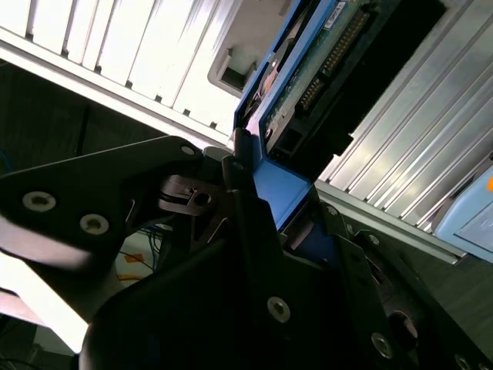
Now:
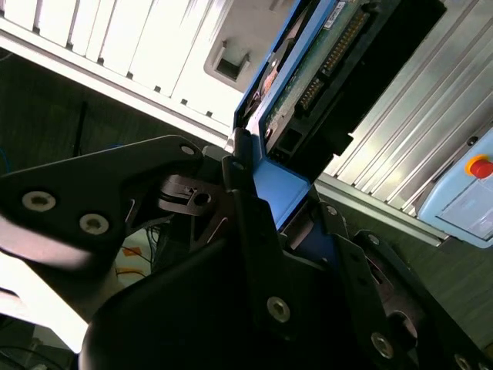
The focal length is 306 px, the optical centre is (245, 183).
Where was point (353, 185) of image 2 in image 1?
[365, 200]
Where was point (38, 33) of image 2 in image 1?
[31, 40]
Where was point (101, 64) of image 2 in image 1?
[98, 72]
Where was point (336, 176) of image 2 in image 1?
[347, 190]
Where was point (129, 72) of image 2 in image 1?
[128, 81]
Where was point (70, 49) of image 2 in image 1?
[65, 57]
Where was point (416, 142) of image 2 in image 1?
[433, 156]
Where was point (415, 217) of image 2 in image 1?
[430, 234]
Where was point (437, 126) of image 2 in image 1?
[457, 139]
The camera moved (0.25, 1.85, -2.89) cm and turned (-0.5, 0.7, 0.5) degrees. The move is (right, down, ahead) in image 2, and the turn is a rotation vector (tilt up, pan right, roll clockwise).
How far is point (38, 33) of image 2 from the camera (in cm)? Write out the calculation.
In image 1: (31, 40)
Lens distortion: small
With the camera's turn undone = (31, 40) rotated by (0.5, -0.7, -0.5) degrees = (23, 37)
Parallax in x = 23 - 38 = -15 px
Pixels from centre = 23 - 245 = -222 px
Depth = (focal length * move right - pixels from centre * move ahead) / parallax = (306 * 0.25 - (-222) * (-2.89)) / (-15) = (76.5 - 641.58) / (-15) = -565.08 / (-15) = 37.7 cm
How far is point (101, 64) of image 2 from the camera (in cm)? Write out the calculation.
In image 1: (98, 72)
Lens distortion: small
With the camera's turn undone = (98, 72) rotated by (0.5, -0.7, -0.5) degrees = (92, 70)
Parallax in x = 92 - 101 = -9 px, too small to triangulate
Estimated depth: about 40.6 cm
